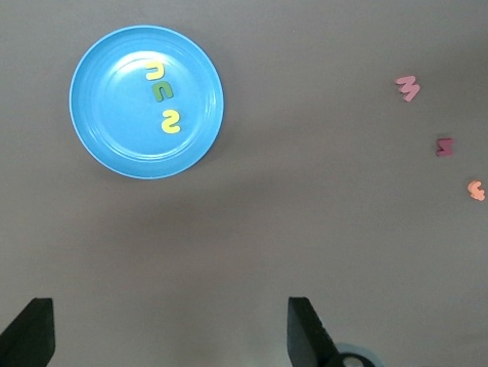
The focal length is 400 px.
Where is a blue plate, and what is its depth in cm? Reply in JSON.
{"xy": [145, 93], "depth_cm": 52.4}
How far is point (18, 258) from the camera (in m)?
0.57
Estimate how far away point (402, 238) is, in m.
0.60
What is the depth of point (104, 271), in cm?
58.7
